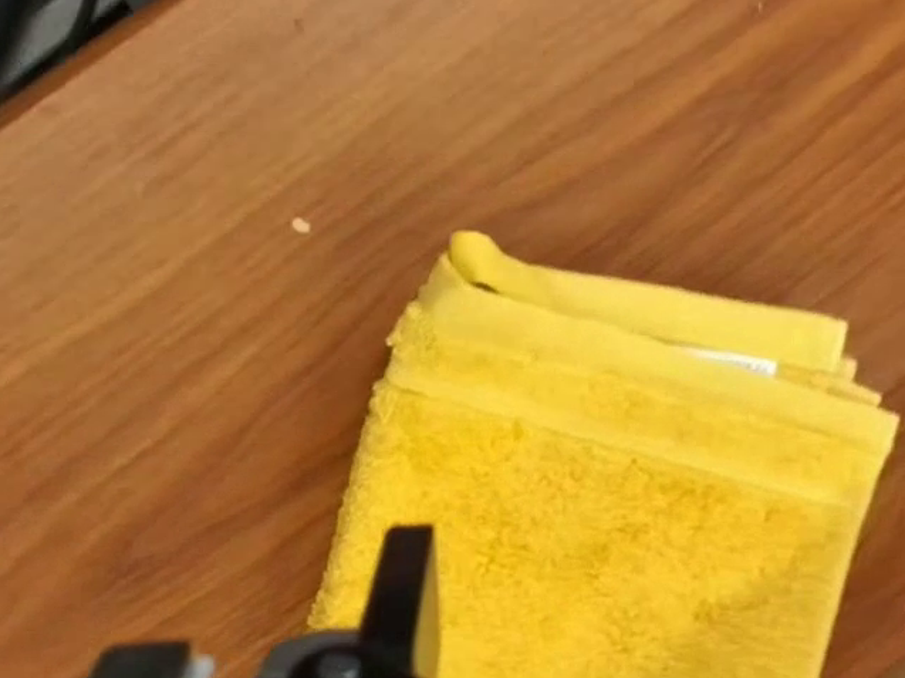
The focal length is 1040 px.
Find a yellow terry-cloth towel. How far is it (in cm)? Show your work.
Location: (613, 539)
Edges: (361, 435), (844, 586)
Size in the image = √((844 − 361)² + (586 − 435)²) = 506 px
True size ≈ 17.8 cm
Depth = focal length × true size ÷ size in the image = 1040 × 17.8 ÷ 506 = 36.6 cm
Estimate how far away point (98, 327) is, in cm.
32.4
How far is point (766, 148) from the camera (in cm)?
36.0
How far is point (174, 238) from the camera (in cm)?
32.4
